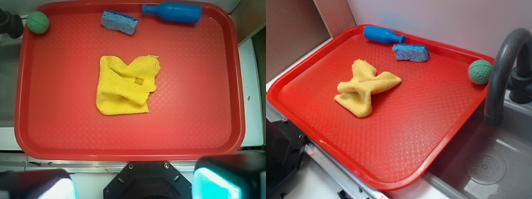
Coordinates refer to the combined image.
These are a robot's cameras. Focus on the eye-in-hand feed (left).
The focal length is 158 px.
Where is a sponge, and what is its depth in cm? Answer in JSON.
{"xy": [119, 21], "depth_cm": 28.9}
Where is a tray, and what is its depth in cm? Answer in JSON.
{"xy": [200, 119], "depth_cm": 29.3}
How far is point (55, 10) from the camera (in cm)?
30.0
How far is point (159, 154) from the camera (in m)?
0.273
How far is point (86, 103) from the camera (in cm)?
29.0
